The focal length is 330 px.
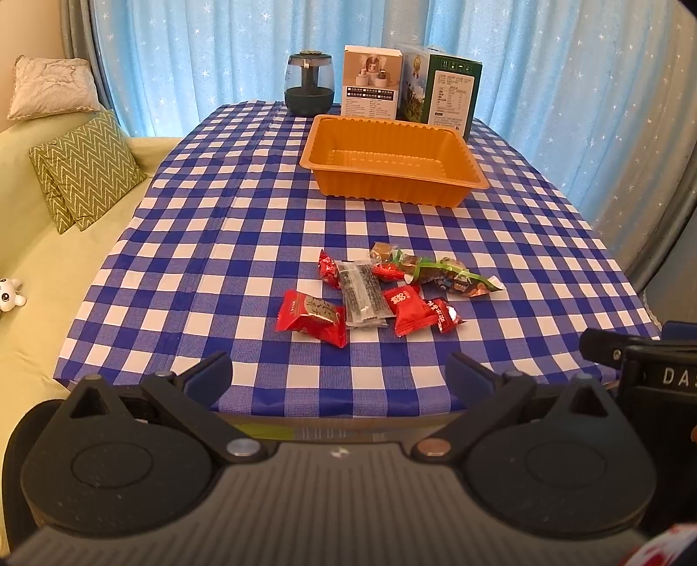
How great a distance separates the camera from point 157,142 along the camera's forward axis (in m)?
1.113

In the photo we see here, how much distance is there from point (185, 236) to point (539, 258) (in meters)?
0.509

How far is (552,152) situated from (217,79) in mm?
1239

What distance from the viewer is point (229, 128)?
688mm

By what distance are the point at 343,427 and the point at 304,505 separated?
23.8 centimetres

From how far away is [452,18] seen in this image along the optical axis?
2.346ft

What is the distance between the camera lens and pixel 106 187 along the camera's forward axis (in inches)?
38.81

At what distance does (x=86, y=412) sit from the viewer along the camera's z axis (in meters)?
0.065

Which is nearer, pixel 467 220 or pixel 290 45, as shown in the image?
pixel 467 220

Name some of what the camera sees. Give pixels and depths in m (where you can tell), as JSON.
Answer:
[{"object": "white box", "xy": [370, 83], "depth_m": 0.661}, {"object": "dark glass jar", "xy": [309, 85]}, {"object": "empty orange tray", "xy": [394, 159], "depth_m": 0.581}, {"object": "green box", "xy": [444, 94], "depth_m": 0.601}]

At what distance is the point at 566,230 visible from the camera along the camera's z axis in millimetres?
474

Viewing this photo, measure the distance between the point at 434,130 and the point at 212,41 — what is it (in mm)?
905

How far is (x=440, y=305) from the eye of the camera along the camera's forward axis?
327 millimetres

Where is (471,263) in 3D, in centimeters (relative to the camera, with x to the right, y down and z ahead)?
(17.4, -1.6, 40.0)

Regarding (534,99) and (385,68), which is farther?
(534,99)

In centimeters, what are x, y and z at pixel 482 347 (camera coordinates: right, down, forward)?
(14.9, 7.5, 30.9)

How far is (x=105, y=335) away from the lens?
28.9 centimetres

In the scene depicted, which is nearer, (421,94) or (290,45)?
(421,94)
